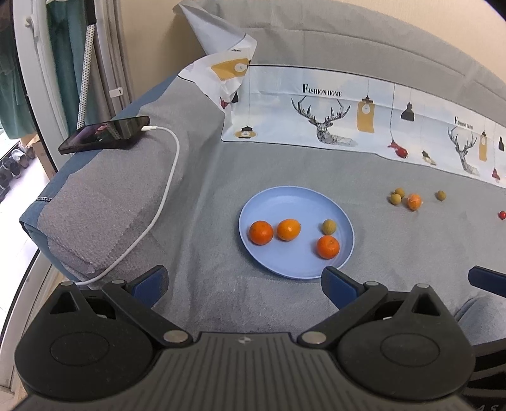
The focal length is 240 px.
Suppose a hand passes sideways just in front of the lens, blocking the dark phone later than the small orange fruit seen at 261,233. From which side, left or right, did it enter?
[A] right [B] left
A
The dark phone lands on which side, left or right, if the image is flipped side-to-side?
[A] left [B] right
B
